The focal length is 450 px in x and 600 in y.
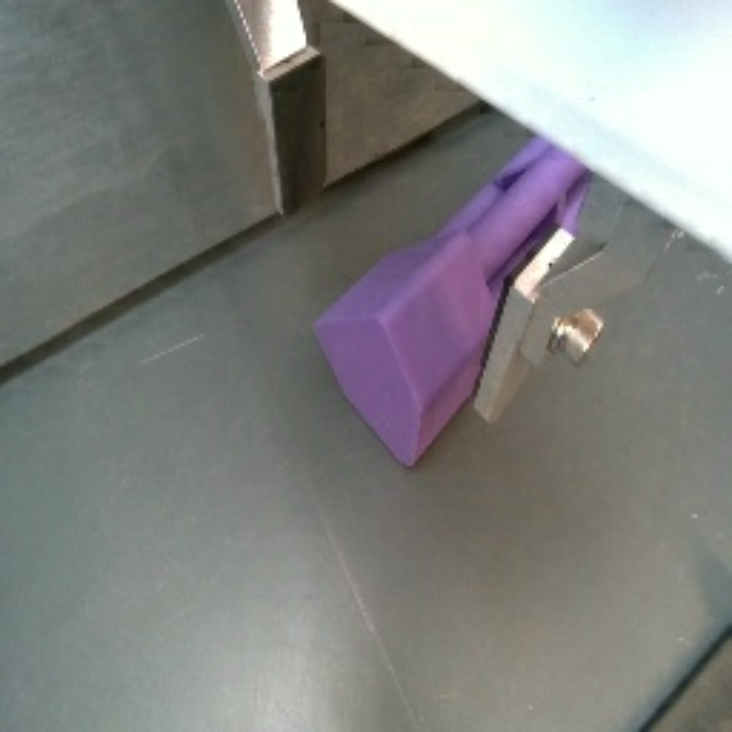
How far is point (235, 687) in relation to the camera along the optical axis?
0.477 feet

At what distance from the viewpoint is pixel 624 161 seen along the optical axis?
65 millimetres

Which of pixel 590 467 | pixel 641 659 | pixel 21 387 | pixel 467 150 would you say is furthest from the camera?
pixel 467 150

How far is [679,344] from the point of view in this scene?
0.626 ft

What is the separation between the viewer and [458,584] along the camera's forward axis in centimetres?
15.6

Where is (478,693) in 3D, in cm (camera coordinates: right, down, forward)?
(3.9, 7.8, 14.2)

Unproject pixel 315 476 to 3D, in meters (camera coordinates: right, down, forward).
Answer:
(-0.016, 0.031, 0.174)

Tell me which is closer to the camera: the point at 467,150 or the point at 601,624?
the point at 601,624

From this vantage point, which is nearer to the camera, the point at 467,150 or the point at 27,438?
the point at 27,438

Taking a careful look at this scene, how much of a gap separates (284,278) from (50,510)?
12.0 centimetres

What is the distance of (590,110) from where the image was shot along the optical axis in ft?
0.217

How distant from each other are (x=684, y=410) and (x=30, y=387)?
277mm

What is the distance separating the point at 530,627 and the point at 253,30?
16.1cm

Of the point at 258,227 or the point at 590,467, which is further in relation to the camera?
the point at 258,227

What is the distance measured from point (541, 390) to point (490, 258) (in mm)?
53

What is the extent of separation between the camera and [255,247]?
22.3 centimetres

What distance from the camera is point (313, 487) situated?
0.172 metres

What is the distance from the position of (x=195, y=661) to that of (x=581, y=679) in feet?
0.415

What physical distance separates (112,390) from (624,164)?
19.6cm

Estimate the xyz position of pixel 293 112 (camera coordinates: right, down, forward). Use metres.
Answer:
(-0.019, -0.057, 0.133)

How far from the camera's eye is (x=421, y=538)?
163 millimetres

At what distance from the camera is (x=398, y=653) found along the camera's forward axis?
0.148m

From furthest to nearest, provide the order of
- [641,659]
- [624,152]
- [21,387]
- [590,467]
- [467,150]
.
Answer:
[467,150], [21,387], [590,467], [641,659], [624,152]
